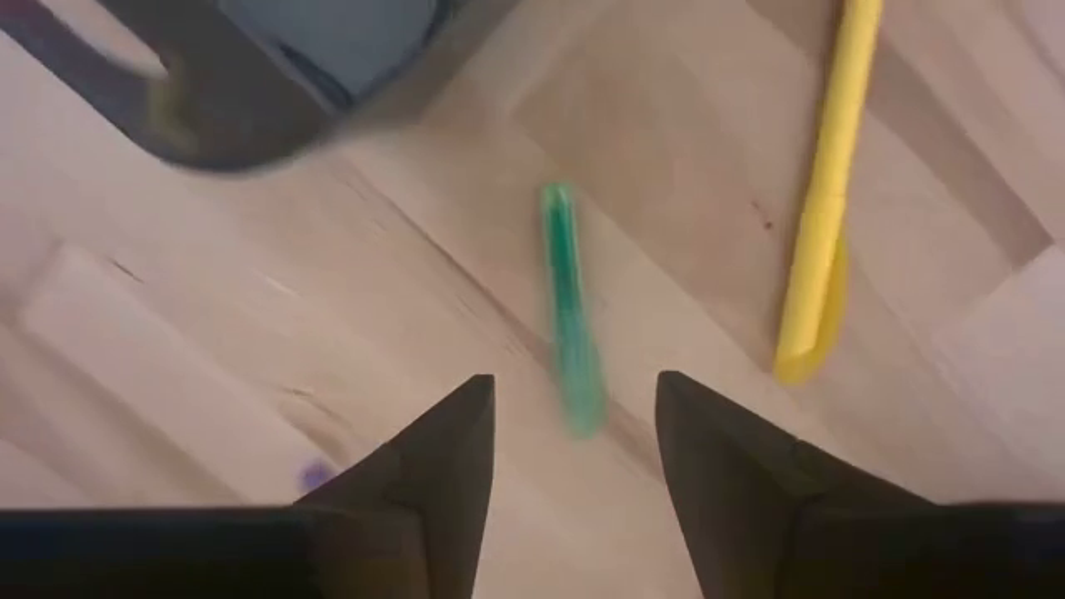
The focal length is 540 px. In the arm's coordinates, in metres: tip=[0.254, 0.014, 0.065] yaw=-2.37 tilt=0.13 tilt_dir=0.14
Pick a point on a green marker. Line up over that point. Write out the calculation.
Green marker: at (571, 308)
Where the gripper would land: (582, 292)
Gap right in the image ≈ -0.003 m
Gap up in the image ≈ -0.006 m
Image right, in the arm's axes = (cos(yaw), sin(yaw)) = (cos(-2.37), sin(-2.37)) = (-0.717, -0.697)
Image up, in the arm's axes = (-sin(yaw), cos(yaw)) = (0.697, -0.717)
Move = gap right × image right + gap up × image up = -0.003 × (-0.717, -0.697) + (-0.006) × (0.697, -0.717) = (-0.002, 0.006) m
Goal = tip + move = (0.254, 0.014) + (-0.002, 0.006) = (0.252, 0.020) m
Length of the move = √((-0.002)² + 0.006²) = 0.006 m
Lined up before the move (within 0.02 m)? 0.006 < 0.02, so yes
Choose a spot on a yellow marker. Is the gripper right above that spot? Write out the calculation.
Yellow marker: at (824, 183)
Where the gripper would land: (582, 292)
Gap right in the image ≈ 0.074 m
Gap up in the image ≈ 0.038 m
Image right, in the arm's axes = (cos(yaw), sin(yaw)) = (cos(-2.37), sin(-2.37)) = (-0.717, -0.697)
Image up, in the arm's axes = (-sin(yaw), cos(yaw)) = (0.697, -0.717)
Move = gap right × image right + gap up × image up = 0.074 × (-0.717, -0.697) + 0.038 × (0.697, -0.717) = (-0.027, -0.079) m
Goal = tip + move = (0.254, 0.014) + (-0.027, -0.079) = (0.227, -0.065) m
Length of the move = √((-0.027)² + (-0.079)²) = 0.083 m
Lined up (within 0.02 m)? 0.083 ≥ 0.02, so no
